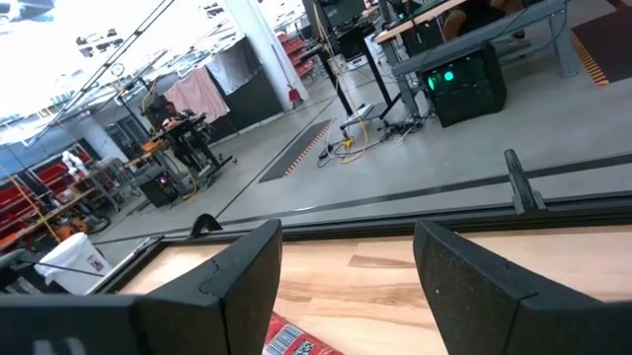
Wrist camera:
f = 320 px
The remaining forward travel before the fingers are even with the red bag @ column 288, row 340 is 5.8 inches.
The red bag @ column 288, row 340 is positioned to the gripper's left.
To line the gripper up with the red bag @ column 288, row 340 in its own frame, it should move 1.7 inches left and 8.3 inches down.
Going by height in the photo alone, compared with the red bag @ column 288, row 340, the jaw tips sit higher.
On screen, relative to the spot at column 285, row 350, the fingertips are higher.
